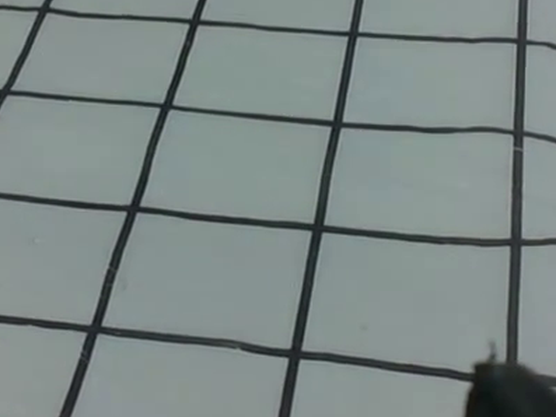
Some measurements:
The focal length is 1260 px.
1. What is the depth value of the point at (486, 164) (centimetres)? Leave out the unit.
33.4
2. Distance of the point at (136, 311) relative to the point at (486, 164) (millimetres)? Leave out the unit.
100
